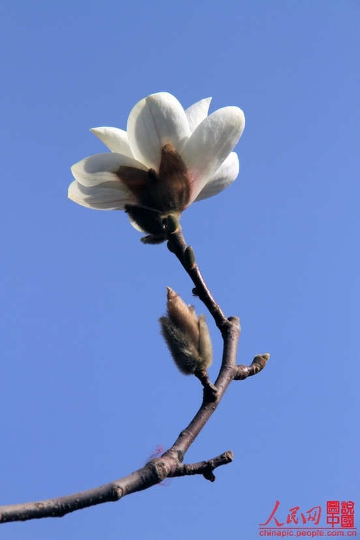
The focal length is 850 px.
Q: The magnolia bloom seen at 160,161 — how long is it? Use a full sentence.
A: The real-world length of the magnolia bloom seen at 160,161 comes to approximately 9.3 cm.
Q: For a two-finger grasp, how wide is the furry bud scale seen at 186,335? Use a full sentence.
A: The span of the furry bud scale seen at 186,335 from edge to edge is 2.0 cm.
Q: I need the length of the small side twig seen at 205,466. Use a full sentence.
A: Lengthwise, the small side twig seen at 205,466 comes in at around 2.7 cm.
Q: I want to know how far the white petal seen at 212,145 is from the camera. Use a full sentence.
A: In this image, the depth of the white petal seen at 212,145 is roughly 41.8 cm.
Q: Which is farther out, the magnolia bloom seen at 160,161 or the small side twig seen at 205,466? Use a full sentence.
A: Measured from the camera, the farther of the magnolia bloom seen at 160,161 and the small side twig seen at 205,466 is the magnolia bloom.
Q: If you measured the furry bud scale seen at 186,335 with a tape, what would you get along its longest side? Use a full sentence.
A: Tip to tip, the furry bud scale seen at 186,335 measures about 4.0 cm.
